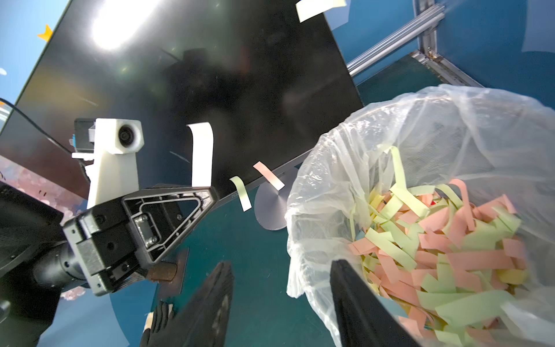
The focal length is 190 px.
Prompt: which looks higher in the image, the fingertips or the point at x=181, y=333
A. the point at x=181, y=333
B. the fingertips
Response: B

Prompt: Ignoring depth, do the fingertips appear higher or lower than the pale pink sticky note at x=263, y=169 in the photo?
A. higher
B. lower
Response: B

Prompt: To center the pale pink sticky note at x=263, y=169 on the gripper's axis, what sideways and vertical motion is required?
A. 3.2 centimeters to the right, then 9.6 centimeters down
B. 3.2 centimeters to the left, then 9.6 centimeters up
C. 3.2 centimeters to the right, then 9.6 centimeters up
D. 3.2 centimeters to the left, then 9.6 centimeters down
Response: D

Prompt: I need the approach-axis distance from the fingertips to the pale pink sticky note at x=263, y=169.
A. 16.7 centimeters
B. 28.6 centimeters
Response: B

